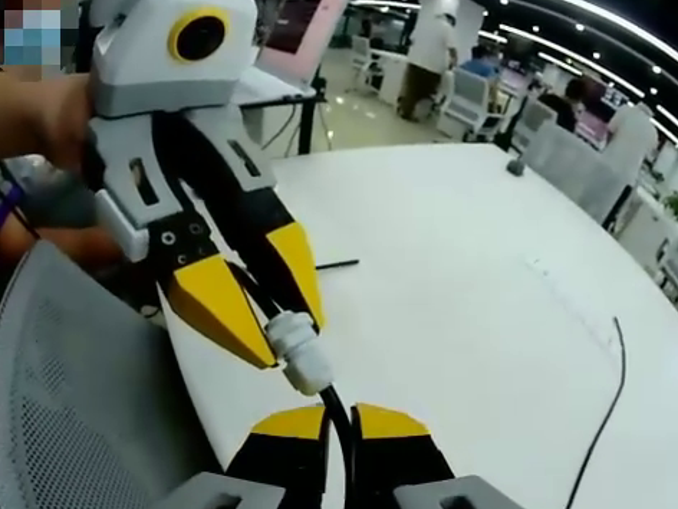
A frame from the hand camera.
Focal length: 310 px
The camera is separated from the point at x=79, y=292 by 8.1 in.
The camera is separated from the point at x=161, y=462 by 7.4 in.
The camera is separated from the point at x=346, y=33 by 177.6 in.
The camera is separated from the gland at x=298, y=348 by 4.3 in.
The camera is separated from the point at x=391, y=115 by 135.8 in.
